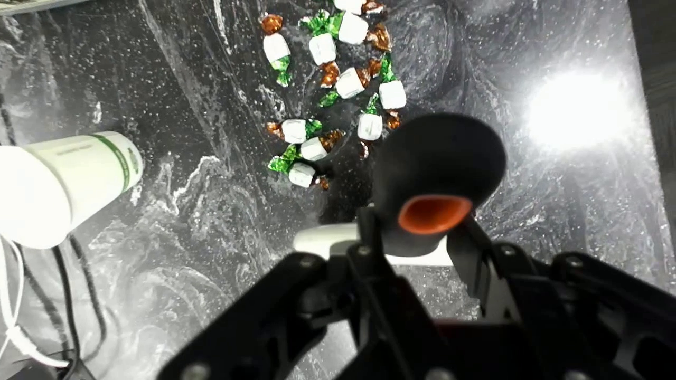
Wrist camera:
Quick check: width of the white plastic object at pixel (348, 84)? 0.022 m
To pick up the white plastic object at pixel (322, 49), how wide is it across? 0.022 m
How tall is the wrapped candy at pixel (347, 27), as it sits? 0.015 m
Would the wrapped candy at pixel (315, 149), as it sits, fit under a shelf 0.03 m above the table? Yes
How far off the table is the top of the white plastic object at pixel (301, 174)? 0.015 m
